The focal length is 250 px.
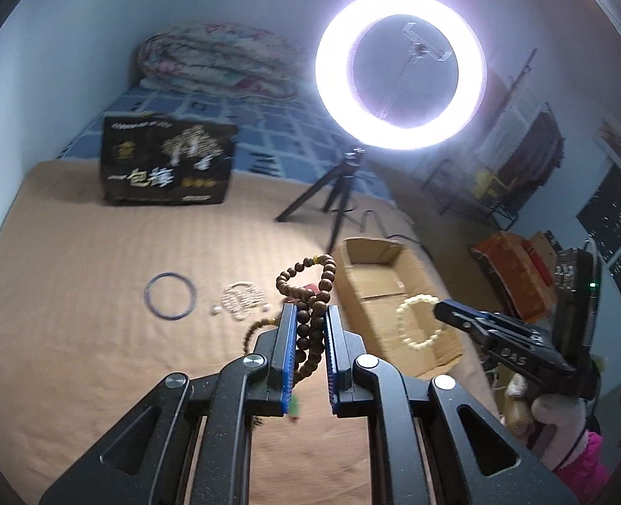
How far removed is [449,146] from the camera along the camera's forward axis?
1.655 metres

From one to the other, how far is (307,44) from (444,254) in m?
1.370

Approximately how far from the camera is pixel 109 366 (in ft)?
0.657

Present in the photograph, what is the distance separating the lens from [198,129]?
0.333 metres

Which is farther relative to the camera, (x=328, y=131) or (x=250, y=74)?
(x=328, y=131)

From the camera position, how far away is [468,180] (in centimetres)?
178.7

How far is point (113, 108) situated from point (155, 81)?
237 mm

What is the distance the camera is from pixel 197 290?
32.3cm

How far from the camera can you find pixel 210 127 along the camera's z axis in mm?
340

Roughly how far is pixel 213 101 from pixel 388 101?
771 millimetres

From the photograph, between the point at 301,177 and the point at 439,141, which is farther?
the point at 301,177

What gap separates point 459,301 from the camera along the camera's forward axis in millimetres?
1164

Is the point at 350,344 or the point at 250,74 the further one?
the point at 250,74

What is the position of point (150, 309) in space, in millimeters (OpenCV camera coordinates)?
(-205, 74, 272)

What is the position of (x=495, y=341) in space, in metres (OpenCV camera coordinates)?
(0.135, 0.066, 0.140)

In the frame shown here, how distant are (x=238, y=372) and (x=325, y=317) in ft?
0.179

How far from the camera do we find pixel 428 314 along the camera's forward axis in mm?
428
